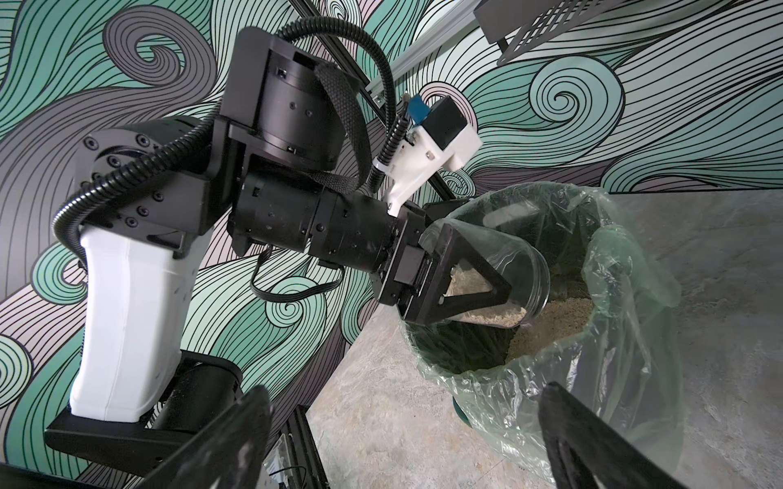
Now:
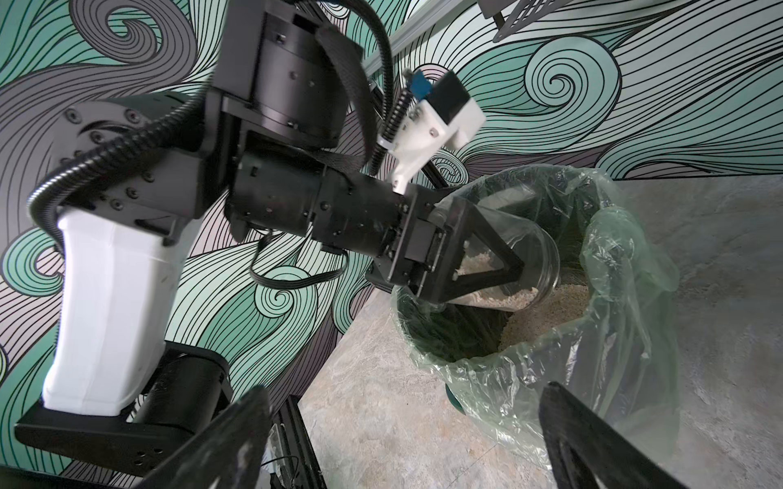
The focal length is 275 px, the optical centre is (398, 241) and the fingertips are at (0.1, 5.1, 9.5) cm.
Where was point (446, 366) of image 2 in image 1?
[452, 378]
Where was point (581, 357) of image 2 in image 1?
[581, 371]
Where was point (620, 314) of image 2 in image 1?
[618, 330]
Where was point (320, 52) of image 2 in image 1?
[318, 86]
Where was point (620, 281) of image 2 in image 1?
[619, 297]
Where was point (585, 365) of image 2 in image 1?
[585, 378]
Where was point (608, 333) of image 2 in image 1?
[607, 348]
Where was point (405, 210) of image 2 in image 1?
[396, 233]
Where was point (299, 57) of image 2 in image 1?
[299, 90]
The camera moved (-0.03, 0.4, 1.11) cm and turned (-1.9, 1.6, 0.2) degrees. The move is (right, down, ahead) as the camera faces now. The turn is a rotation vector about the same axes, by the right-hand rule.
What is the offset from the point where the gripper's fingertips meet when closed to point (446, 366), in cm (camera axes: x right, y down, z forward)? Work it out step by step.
In image 1: (452, 378)
Lens distortion: small
Without the rotation = (452, 378) rotated by (1.9, -1.6, -0.2) degrees = (444, 366)
Disparity in x = 444 - 446 = -2 px, too small to triangulate
Depth ~ 19.5 cm
Right of the camera ~ 3.4 cm
Down from the camera ~ 8.3 cm
Offset = (right, down, depth) - fingertips = (3.4, 8.3, 19.5) - (0.1, 5.1, 9.5) = (3.3, 3.2, 10.0) cm
If I closed now, would that point be between the fingertips? no
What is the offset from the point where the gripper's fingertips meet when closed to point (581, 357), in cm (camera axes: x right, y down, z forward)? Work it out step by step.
In image 1: (581, 371)
Lens distortion: small
Without the rotation = (581, 371) rotated by (1.9, -1.6, -0.2) degrees = (568, 357)
Disparity in x = 568 - 581 = -13 px
Pixels from centre = 568 - 398 = 170 px
Depth = (focal length * move right - pixels from centre * move ahead) / disparity = (275 * (-0.03) - 170 * 1.11) / (-13) = (-8.25 - 188.7) / (-13) = -196.95 / (-13) = 15.1 cm
Right of the camera ~ 10.0 cm
Down from the camera ~ 6.0 cm
Offset = (right, down, depth) - fingertips = (10.0, 6.0, 15.1) - (0.1, 5.1, 9.5) = (9.9, 0.9, 5.6) cm
If I closed now, would that point be between the fingertips? no
